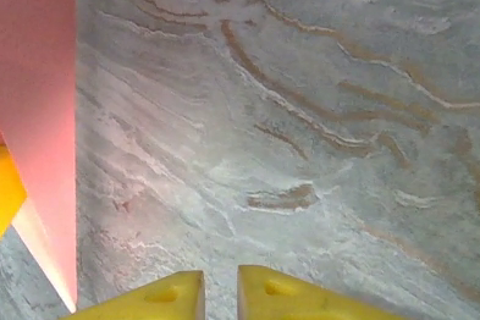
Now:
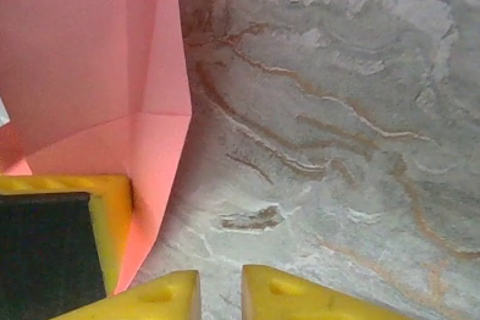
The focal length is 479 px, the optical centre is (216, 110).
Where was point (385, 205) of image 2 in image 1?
[442, 188]
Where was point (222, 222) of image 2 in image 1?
[248, 200]
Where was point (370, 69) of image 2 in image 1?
[432, 27]
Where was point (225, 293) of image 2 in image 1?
hidden
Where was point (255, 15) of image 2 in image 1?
out of view
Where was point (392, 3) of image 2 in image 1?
out of view
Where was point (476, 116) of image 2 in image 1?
out of view
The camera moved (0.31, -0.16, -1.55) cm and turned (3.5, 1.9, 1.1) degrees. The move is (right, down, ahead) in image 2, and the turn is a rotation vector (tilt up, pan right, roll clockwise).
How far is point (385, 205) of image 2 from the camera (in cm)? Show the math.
Same point in image 1: (442, 188)
Lens distortion: small
Corrected for the turn = (442, 188) rotated by (-3.5, -1.9, -1.1) degrees = (427, 213)
Disparity in x = 427 − 385 = 42 px
Pixels from centre = 427 − 216 = 211 px
Depth = (focal length × move right − pixels from centre × move ahead) ÷ disparity = (479 × 0.31 − 211 × (-1.55)) ÷ 42 = (148.49 − (-327.05)) ÷ 42 = 475.54 ÷ 42 = 11.3 cm
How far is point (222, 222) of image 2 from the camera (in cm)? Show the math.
Same point in image 1: (248, 200)
Lens distortion: small
Corrected for the turn = (248, 200) rotated by (-3.5, -1.9, -1.1) degrees = (234, 230)
Disparity in x = 234 − 222 = 12 px
Pixels from centre = 234 − 216 = 18 px
Depth = (focal length × move right − pixels from centre × move ahead) ÷ disparity = (479 × 0.31 − 18 × (-1.55)) ÷ 12 = (148.49 − (-27.9)) ÷ 12 = 176.39 ÷ 12 = 14.7 cm
